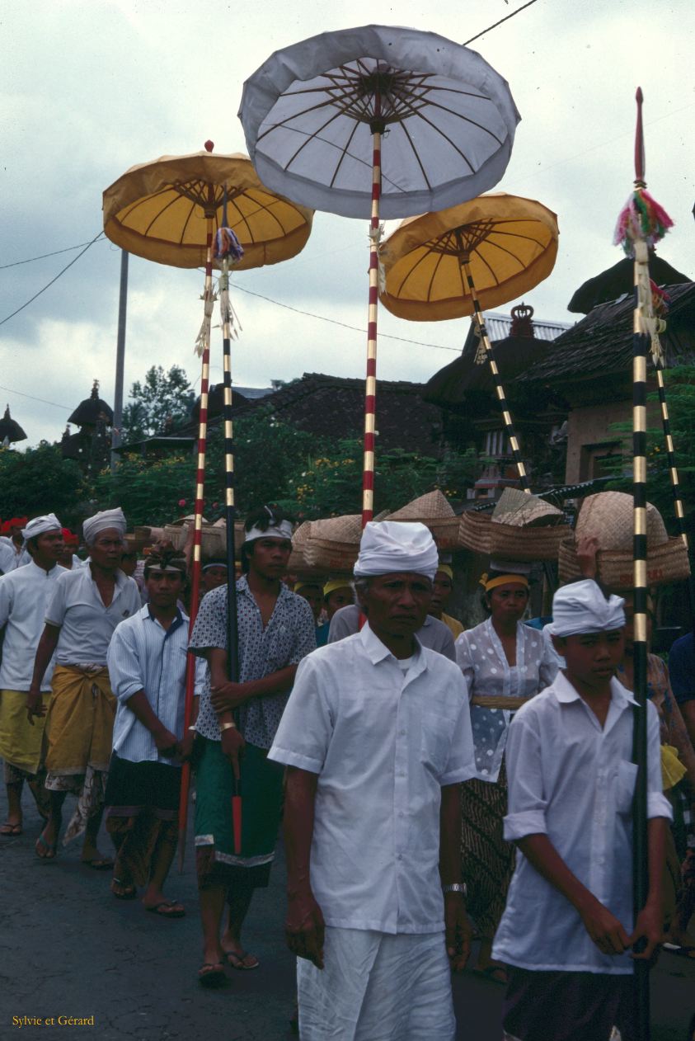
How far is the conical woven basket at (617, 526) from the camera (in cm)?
509.0
